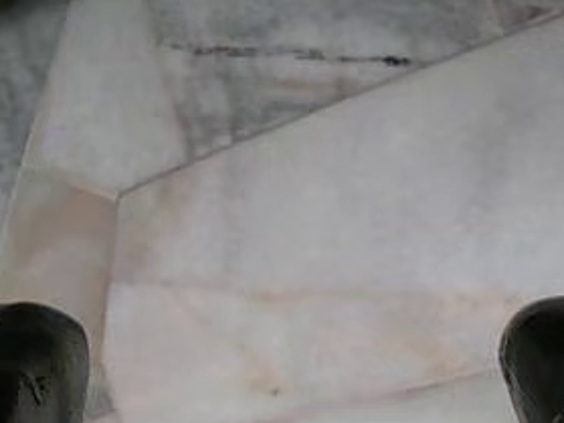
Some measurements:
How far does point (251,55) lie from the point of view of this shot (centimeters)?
77 centimeters
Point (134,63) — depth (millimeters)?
812 millimeters
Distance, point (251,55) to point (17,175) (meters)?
0.27 meters
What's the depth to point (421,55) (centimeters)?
71 centimeters
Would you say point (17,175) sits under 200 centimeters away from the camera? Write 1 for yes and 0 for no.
1
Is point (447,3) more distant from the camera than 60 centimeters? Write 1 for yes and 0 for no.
1
